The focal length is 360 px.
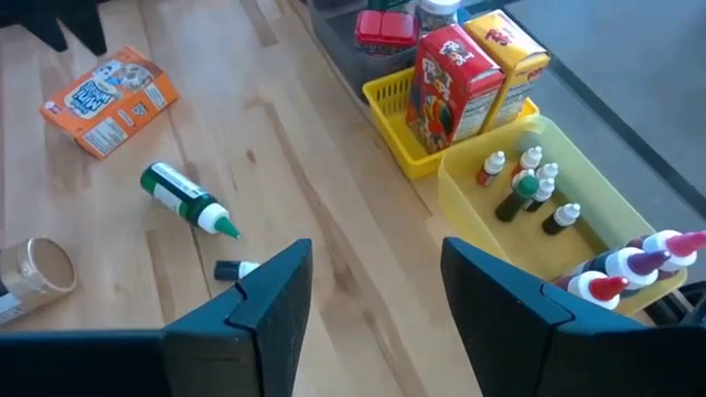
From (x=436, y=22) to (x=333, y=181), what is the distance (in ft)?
0.66

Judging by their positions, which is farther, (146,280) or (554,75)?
(554,75)

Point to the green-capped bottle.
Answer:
(184, 197)

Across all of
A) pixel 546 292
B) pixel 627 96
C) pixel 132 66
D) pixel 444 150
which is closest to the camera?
pixel 546 292

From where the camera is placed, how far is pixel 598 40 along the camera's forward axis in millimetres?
1735

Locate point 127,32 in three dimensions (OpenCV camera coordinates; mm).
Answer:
(-319, -235, 507)

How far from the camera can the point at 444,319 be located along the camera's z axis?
1.062 ft

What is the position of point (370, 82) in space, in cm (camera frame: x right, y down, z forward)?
(2.1, -12.1, 38.1)

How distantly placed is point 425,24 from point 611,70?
1741 millimetres

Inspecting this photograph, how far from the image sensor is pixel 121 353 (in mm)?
34

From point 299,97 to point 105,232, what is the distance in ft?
0.85

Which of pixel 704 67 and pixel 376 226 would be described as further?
pixel 704 67

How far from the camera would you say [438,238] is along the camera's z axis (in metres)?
0.36

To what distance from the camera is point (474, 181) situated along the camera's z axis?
1.276ft

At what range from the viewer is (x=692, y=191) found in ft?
4.39

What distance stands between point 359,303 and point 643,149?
1.64 m

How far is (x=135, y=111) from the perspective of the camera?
407 mm

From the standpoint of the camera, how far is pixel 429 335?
1.040 feet
